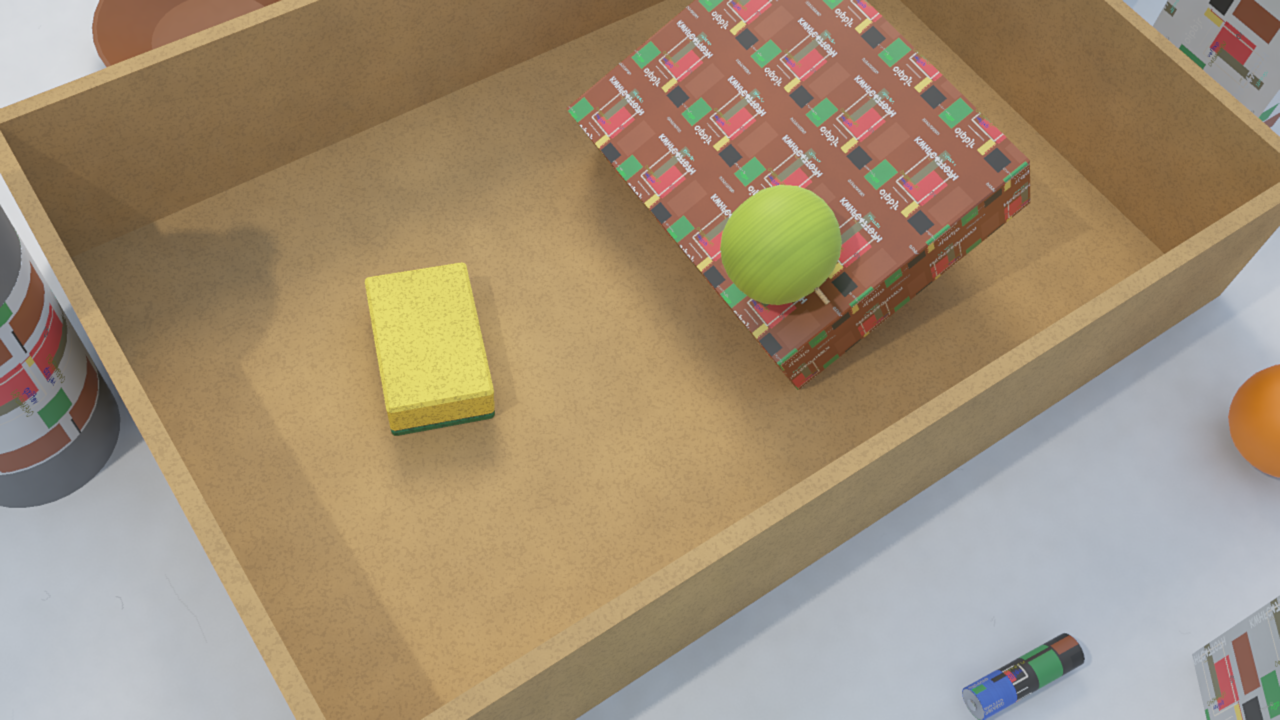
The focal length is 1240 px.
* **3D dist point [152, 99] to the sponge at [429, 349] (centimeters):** 20.4
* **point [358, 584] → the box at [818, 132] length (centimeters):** 35.2
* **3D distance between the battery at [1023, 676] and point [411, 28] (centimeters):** 50.8
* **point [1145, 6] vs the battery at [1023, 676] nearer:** battery at [1023, 676]
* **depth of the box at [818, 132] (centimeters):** 69.7
